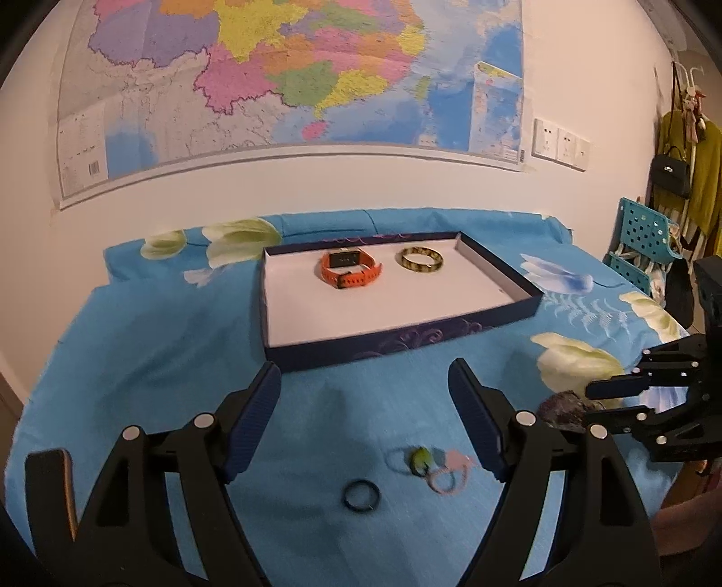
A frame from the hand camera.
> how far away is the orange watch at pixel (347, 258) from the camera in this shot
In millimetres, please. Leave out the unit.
350
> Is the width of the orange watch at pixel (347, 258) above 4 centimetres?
Yep
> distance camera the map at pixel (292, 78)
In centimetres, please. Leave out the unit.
30.2
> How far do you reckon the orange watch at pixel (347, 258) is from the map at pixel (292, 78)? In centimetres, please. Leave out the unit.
27.9
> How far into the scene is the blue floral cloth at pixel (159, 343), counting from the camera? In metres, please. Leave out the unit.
0.215
